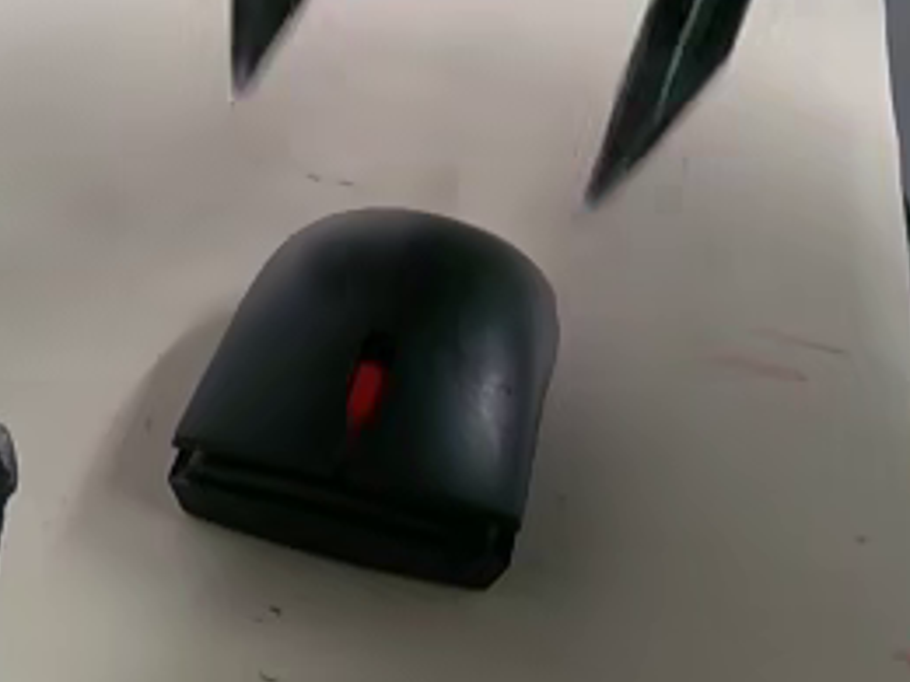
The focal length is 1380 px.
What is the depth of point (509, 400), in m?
0.25
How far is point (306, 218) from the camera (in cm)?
35.2
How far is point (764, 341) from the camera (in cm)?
33.6
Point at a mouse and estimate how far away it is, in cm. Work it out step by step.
Pixel: (358, 428)
Opposite edges: (221, 343), (535, 426)
Span in pixels = √((535 − 221)² + (426 − 343)²) = 325 px
Actual span ≈ 5.9 cm
Distance = focal length × actual span / span in pixels = 1380 × 5.9 / 325 = 25.1 cm
